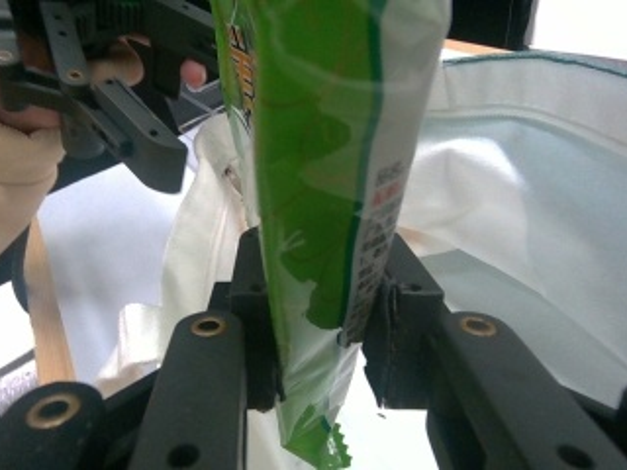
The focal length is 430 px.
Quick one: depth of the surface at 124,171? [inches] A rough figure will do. 18in
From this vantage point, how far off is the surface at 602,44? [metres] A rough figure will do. 1.54m
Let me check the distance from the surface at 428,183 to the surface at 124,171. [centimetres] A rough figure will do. 37cm
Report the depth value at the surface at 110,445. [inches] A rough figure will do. 2in
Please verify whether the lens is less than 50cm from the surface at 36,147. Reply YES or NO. YES
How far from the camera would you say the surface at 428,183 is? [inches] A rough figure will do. 9in
